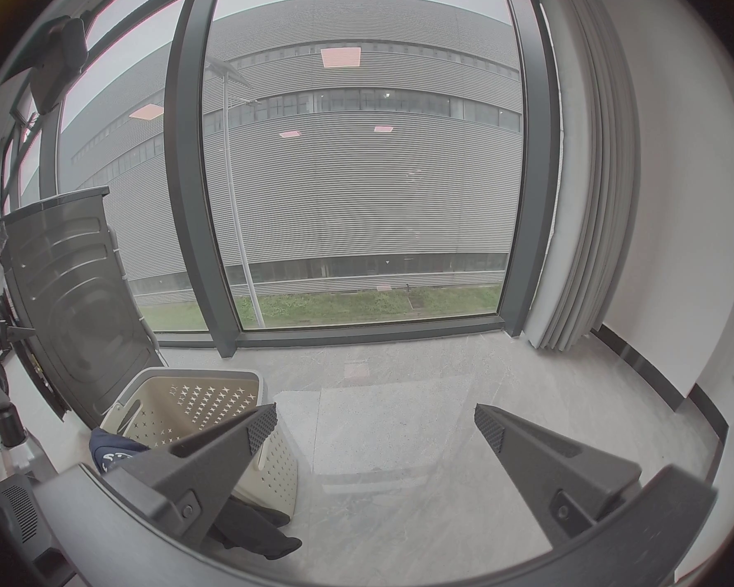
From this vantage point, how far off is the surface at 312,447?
Estimated at 0.559m.
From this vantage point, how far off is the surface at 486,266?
Estimated at 1.006m.
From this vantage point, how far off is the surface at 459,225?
Estimated at 0.907m.
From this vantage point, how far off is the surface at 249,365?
Estimated at 0.884m.
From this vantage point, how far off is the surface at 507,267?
Estimated at 1.004m.
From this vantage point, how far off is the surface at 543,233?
Estimated at 0.764m.
